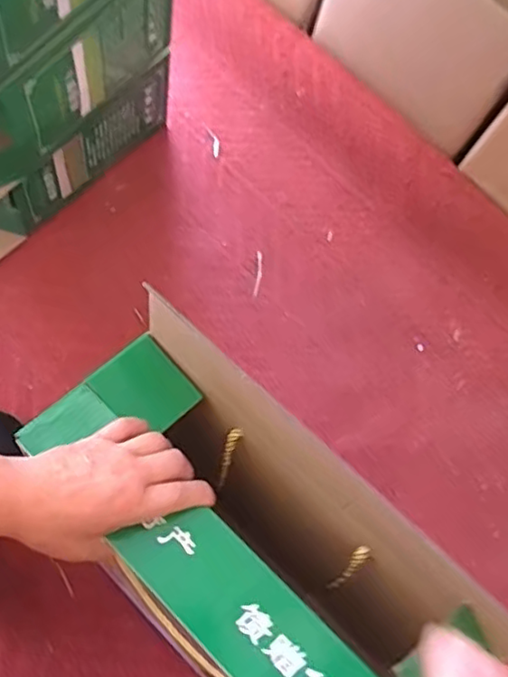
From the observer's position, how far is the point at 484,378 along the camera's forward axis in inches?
33.87

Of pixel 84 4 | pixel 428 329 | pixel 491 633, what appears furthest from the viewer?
pixel 428 329

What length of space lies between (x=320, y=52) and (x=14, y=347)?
593 mm

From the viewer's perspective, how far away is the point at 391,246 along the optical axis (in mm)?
896

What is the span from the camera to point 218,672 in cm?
43.1

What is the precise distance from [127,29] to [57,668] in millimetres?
717

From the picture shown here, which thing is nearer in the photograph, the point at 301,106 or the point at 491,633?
the point at 491,633

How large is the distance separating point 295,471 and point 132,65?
21.15 inches

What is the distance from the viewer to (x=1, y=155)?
25.86 inches

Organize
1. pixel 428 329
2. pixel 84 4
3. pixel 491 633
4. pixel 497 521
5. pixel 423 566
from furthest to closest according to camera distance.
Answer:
1. pixel 428 329
2. pixel 497 521
3. pixel 84 4
4. pixel 423 566
5. pixel 491 633

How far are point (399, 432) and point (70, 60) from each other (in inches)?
22.86

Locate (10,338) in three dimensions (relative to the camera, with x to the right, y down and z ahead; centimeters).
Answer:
(-31.7, 0.1, 77.5)

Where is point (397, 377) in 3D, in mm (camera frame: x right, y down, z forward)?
(182, 55, 855)

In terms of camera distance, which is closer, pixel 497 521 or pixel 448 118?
pixel 497 521

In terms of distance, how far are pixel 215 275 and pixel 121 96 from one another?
25.4 centimetres

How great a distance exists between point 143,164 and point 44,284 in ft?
0.78

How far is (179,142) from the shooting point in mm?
936

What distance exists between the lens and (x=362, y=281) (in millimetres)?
887

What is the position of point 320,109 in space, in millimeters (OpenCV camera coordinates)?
(86, -319, 935)

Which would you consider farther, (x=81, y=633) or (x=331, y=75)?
(x=331, y=75)

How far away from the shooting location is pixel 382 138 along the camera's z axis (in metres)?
0.92

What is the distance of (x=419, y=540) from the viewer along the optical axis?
43.8 centimetres

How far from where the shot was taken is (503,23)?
0.78 metres
